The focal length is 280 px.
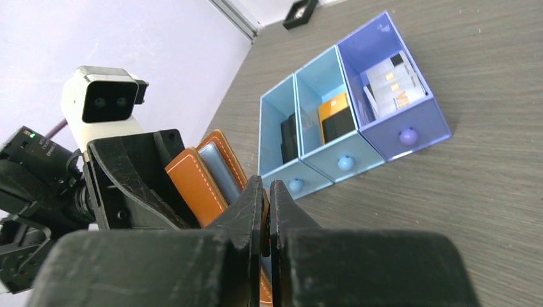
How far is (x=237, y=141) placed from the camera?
1.947 feet

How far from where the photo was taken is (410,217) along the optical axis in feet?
0.950

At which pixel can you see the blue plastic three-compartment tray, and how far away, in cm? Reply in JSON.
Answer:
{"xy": [419, 121], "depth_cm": 27.9}

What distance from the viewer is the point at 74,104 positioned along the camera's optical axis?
223 millimetres

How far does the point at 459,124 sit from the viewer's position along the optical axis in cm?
29.8

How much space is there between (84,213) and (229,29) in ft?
2.249

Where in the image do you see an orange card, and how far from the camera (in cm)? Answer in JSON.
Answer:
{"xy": [333, 105], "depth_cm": 40.9}

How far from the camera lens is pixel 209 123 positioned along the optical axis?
2.637 ft

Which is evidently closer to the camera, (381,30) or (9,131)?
(381,30)

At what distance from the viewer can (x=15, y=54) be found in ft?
1.750

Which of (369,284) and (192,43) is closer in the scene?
(369,284)

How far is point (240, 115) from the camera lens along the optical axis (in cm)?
63.8

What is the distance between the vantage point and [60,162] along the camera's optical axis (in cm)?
25.6

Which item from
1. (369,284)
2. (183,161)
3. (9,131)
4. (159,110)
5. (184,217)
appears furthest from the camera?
(159,110)

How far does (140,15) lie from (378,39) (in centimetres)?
56.7

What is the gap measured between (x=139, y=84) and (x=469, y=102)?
0.339m

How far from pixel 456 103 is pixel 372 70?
0.120 meters

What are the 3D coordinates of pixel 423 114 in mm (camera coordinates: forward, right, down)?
(271, 148, -39)

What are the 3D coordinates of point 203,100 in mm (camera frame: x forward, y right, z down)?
(785, -196, -152)
